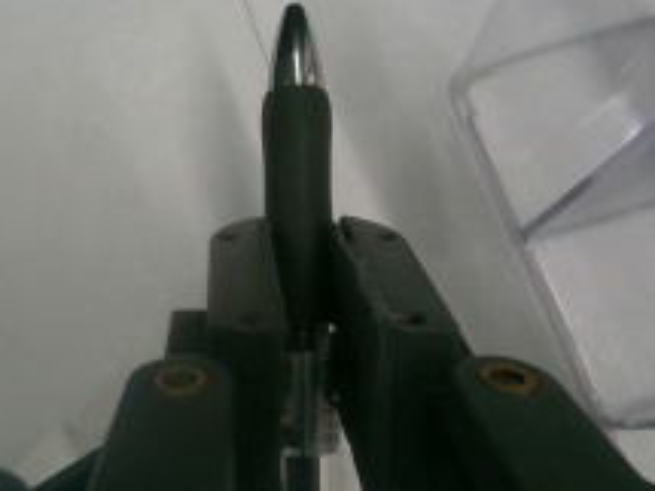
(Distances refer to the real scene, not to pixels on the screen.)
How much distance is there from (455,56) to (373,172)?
0.04 metres

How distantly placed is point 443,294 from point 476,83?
0.05m

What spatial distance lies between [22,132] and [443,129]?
0.325 feet

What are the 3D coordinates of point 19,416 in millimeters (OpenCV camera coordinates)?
(-65, 36, 132)

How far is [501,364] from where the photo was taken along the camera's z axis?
0.08 m

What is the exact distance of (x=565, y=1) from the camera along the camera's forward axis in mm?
170

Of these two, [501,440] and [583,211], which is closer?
[501,440]

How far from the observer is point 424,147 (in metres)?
0.16

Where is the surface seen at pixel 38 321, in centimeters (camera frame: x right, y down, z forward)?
(-6.3, 1.7, 13.8)

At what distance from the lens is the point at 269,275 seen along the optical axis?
0.09 m

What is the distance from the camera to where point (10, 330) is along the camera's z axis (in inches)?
5.39

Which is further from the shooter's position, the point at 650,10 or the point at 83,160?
the point at 650,10

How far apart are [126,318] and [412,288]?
7.7 centimetres

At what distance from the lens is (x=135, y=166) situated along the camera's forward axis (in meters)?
0.15

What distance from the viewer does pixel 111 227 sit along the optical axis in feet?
0.48

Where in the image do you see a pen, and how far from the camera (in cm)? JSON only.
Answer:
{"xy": [297, 160], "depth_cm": 9.8}

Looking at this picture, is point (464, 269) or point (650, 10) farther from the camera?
point (650, 10)

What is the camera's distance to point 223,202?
5.85 inches
